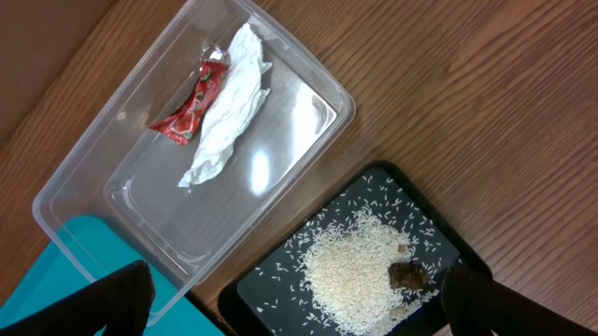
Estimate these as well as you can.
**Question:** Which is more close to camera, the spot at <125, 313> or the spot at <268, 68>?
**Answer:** the spot at <125, 313>

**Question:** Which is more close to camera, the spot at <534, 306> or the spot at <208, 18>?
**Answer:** the spot at <534, 306>

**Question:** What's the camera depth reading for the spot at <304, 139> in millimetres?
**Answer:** 377 millimeters

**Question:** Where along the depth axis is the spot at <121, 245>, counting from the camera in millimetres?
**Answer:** 408 millimeters

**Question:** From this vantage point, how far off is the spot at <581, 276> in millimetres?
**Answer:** 339 millimeters

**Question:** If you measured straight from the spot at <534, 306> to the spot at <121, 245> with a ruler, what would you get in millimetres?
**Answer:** 454 millimeters

